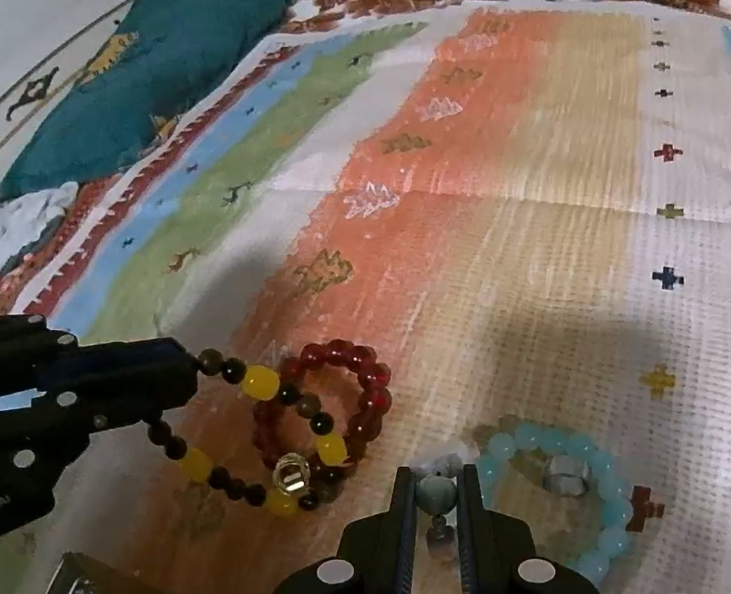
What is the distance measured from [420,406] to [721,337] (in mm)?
143

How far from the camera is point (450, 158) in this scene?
12.51 inches

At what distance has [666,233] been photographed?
21.1 cm

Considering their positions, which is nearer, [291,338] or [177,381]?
[177,381]

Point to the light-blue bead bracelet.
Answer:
(604, 483)

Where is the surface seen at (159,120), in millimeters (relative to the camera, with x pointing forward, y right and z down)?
(605, -309, -266)

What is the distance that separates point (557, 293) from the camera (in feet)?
0.698

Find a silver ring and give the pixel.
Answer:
(566, 480)

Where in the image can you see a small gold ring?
(292, 474)

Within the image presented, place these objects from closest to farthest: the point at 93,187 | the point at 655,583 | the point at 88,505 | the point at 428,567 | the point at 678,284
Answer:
the point at 655,583 < the point at 428,567 < the point at 678,284 < the point at 88,505 < the point at 93,187

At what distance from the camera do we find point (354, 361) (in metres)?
0.222

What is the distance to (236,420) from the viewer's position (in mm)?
232

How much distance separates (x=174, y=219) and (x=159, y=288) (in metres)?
0.102

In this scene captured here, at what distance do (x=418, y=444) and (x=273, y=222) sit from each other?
213mm

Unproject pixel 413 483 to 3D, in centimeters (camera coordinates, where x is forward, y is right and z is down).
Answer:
(10.8, 1.1, 4.6)

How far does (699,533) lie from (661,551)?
0.017 m

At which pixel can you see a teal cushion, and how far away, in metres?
(143, 82), 0.638 metres

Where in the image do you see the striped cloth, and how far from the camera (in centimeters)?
[596,241], 22.4 centimeters

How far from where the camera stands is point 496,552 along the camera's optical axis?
7.6cm

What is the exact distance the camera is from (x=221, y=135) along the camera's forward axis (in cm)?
52.4

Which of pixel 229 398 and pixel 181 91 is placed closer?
pixel 229 398

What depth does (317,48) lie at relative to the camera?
2.077ft
